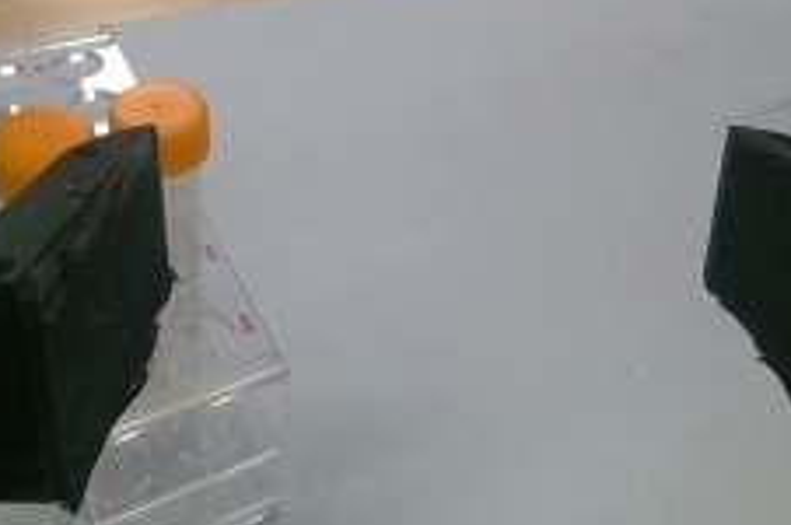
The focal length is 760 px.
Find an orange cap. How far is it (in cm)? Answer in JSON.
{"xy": [155, 103], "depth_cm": 16.1}
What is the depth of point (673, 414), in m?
0.258
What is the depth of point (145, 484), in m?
0.185
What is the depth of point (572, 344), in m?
0.276
